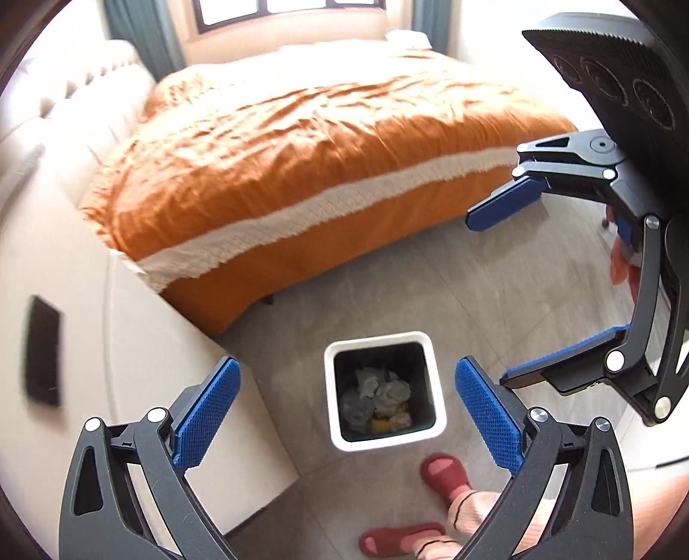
Query: I'm trying to tell which is farther from the camera, the spot at column 358, row 78 or the spot at column 198, row 212.
A: the spot at column 358, row 78 B: the spot at column 198, row 212
Result: A: the spot at column 358, row 78
Query: How far away does the spot at column 378, row 266 sit from the point where this was shot?
A: 1873mm B: 457mm C: 925mm D: 3794mm
Result: C: 925mm
Query: is the spot at column 343, row 238 closer than 400mm to the camera
A: Yes B: No
Result: B: No
Query: Of the spot at column 402, row 257 and the spot at column 387, row 129, which one is farther from the camera?
A: the spot at column 387, row 129 B: the spot at column 402, row 257
Result: B: the spot at column 402, row 257
Query: Along the viewing direction, how far away is the spot at column 352, row 251?
A: 403mm B: 765mm
Result: B: 765mm
